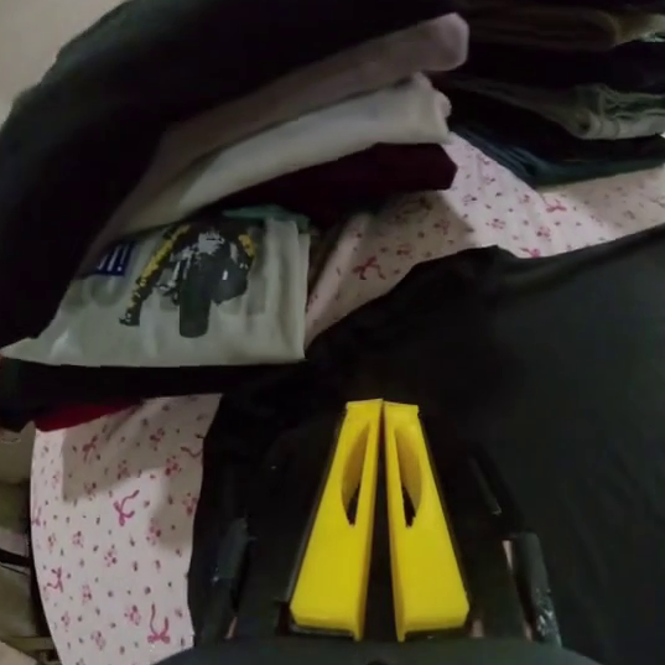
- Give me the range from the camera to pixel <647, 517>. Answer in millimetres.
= 132
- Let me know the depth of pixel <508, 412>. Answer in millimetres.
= 197
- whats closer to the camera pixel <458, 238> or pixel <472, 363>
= pixel <472, 363>
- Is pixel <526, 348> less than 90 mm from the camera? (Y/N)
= N
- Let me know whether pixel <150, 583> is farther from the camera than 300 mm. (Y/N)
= N
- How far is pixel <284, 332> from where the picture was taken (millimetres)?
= 207
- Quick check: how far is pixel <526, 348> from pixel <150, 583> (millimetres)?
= 326
